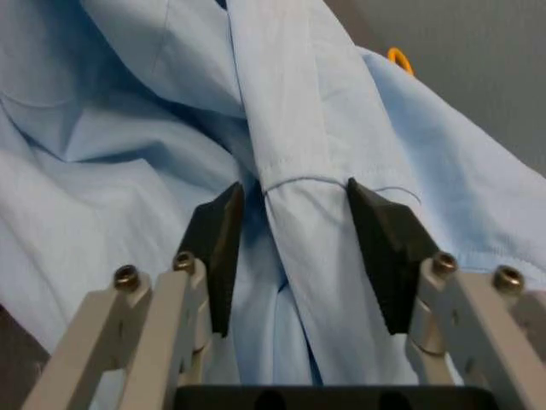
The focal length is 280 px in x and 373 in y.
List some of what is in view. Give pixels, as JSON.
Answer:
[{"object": "shirt", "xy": [299, 231]}]

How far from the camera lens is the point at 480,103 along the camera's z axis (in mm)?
442
